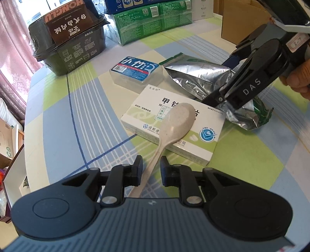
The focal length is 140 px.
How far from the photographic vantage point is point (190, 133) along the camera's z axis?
160 mm

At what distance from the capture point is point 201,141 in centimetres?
15.4

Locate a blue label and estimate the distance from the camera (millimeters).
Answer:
[135, 72], 221 millimeters

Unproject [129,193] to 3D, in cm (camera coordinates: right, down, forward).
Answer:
(-2.4, 7.4, 14.1)

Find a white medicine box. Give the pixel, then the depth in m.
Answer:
(203, 139), 0.154 m

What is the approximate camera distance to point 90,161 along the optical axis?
182 mm

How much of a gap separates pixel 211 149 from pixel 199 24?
0.45 meters

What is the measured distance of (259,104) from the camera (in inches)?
6.15

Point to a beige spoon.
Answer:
(177, 124)

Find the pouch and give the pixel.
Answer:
[195,77]

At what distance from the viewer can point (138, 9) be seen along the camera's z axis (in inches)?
11.16

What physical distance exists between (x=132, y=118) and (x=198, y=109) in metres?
0.08

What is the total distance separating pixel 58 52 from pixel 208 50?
1.147 feet

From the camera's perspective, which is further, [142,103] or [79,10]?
[79,10]

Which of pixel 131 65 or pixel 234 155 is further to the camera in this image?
pixel 131 65

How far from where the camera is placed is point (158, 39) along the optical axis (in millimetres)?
343

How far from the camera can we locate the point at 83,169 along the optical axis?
17.6 centimetres

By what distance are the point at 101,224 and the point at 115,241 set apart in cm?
1.0

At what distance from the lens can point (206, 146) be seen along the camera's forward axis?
0.490 feet

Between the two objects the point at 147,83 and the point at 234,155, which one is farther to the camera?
the point at 147,83

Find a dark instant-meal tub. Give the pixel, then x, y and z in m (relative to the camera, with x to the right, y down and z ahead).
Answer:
(67, 42), at (-0.189, -0.182, 0.246)

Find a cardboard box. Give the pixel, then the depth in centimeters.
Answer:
(244, 21), 22.9 centimeters

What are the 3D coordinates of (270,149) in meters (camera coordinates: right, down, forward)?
(0.168, 0.036, 0.153)
